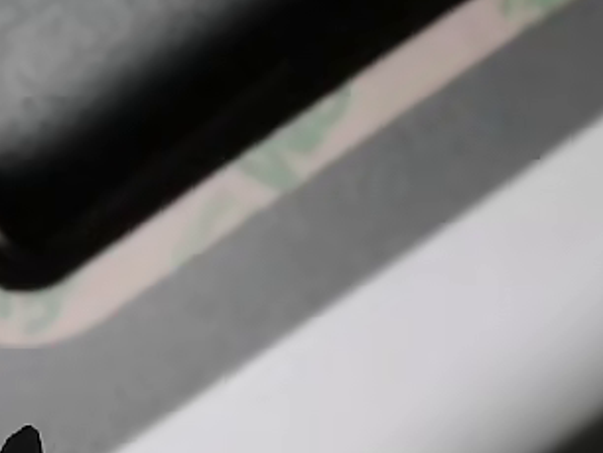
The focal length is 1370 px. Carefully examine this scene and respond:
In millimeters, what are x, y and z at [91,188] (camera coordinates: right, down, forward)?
(-41, -8, 263)

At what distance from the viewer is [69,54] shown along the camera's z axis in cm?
24.9

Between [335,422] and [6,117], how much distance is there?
0.112 m

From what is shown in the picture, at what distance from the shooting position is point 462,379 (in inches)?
12.63

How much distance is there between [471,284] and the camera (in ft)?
1.011

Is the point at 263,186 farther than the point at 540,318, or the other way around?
the point at 540,318

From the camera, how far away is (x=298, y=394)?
30.7 centimetres

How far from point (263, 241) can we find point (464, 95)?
0.052 metres

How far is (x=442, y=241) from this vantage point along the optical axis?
0.300 meters

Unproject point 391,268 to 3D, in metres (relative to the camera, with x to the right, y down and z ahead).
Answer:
(0.020, 0.009, 0.299)

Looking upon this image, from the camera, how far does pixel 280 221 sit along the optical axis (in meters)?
0.281

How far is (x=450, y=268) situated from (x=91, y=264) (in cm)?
9.3

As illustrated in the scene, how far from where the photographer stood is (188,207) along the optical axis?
0.803 feet

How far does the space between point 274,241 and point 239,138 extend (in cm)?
4.1

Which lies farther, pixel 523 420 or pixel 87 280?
pixel 523 420

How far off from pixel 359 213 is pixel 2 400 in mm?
85

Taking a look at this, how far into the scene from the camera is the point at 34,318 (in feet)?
0.798

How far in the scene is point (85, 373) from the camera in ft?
0.930

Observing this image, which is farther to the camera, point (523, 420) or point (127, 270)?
point (523, 420)

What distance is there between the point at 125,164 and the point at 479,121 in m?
0.076

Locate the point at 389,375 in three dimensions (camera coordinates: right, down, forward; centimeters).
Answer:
(2.0, 3.4, 31.3)
